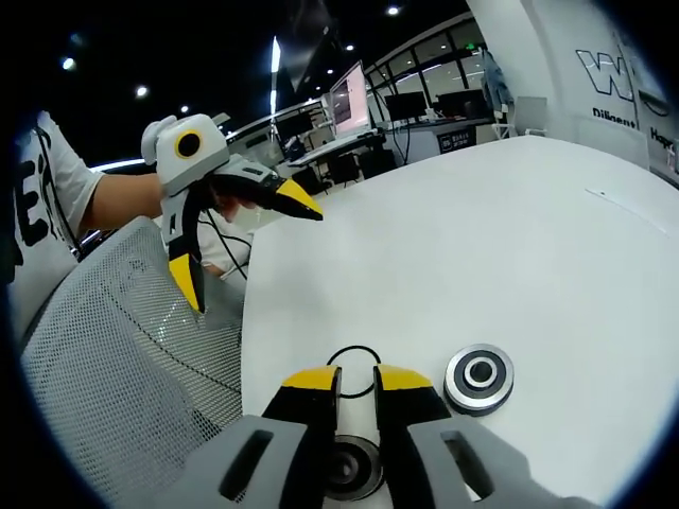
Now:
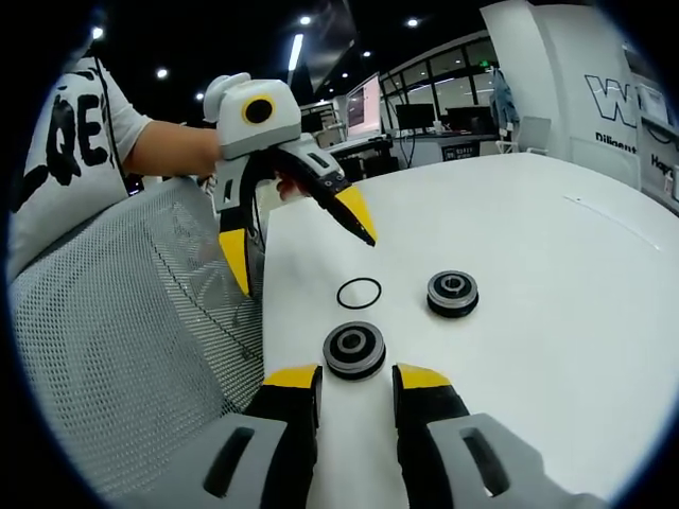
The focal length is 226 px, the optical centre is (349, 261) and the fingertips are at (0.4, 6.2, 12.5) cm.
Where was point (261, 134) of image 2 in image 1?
[195, 165]
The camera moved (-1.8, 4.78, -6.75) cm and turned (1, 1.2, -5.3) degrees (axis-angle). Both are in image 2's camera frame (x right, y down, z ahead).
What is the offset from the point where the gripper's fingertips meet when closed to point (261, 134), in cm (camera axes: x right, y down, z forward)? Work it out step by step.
Same point in image 1: (195, 165)
Lens distortion: too large to triangulate
Depth ≈ 16.0 cm
Right of the camera ≈ -7.5 cm
Down from the camera ≈ -10.9 cm
From the fingertips = (right, down, depth) − fingertips = (-7.5, -10.9, 16.0) − (0.4, 6.2, 12.5) = (-7.9, -17.1, 3.5) cm
Would the fingertips close on that exact spot? no
